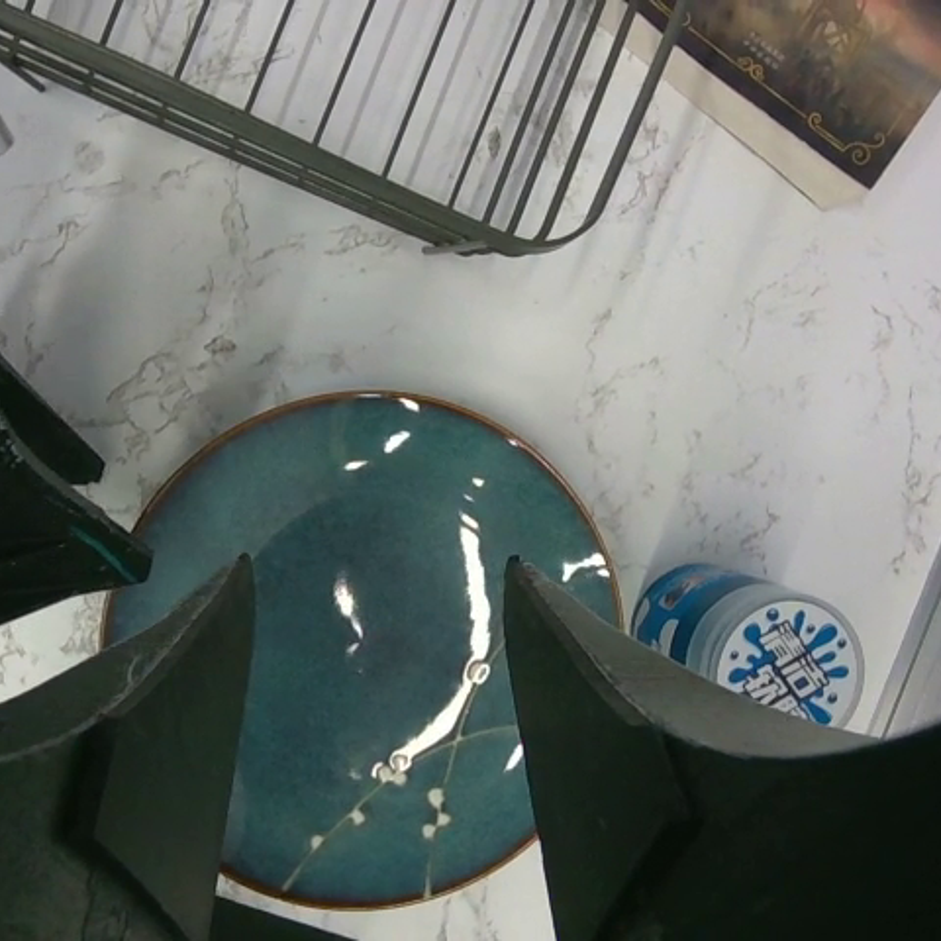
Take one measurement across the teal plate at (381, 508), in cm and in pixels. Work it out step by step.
Physical size: about 21.2 cm
Edge pixels: (265, 415), (495, 868)
Apparent size = sqrt((495 - 265)^2 + (868 - 415)^2) = 508 px
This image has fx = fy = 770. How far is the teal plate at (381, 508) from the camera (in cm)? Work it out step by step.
Distance = focal length * physical size / apparent size = 770 * 21.2 / 508 = 32.1 cm
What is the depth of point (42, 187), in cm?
31.9
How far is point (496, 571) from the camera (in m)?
0.336
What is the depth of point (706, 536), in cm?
35.9
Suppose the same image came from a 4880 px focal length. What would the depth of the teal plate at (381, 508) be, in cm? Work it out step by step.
Distance = focal length * physical size / apparent size = 4880 * 21.2 / 508 = 203.7 cm
